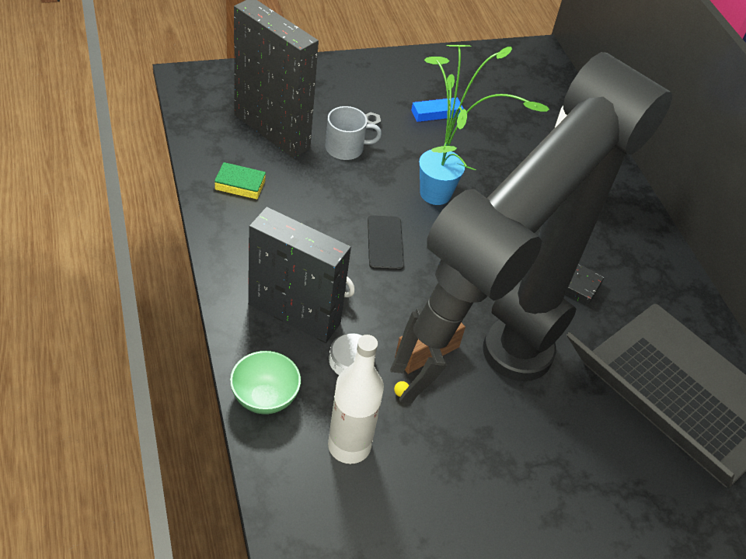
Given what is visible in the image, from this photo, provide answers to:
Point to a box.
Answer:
[583, 285]

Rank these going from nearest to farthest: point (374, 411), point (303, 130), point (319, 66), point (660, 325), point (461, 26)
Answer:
point (374, 411) → point (660, 325) → point (303, 130) → point (319, 66) → point (461, 26)

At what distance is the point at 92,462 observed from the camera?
2.514 metres

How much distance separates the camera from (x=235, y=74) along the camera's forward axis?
2.064 meters

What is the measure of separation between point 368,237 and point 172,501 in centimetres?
100.4

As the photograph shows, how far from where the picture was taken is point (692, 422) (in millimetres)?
1721

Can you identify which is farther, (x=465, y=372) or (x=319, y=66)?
(x=319, y=66)

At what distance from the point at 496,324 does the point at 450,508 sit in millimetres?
390

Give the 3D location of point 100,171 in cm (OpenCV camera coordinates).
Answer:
(-94.5, -37.3, 322.4)

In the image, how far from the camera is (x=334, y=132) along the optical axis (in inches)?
80.63

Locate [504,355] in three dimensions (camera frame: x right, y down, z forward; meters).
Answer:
(0.247, 0.144, 1.745)

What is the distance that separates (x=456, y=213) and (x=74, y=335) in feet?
6.142

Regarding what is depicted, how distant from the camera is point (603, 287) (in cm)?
193.2

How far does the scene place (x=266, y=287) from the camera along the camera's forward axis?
1.734 meters

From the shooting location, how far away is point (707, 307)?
1.929 meters

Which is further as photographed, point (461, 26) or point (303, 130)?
point (461, 26)

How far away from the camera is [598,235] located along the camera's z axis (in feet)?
6.660

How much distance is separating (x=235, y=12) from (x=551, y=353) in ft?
3.136

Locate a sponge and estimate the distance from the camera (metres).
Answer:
[240,180], 1.980 metres
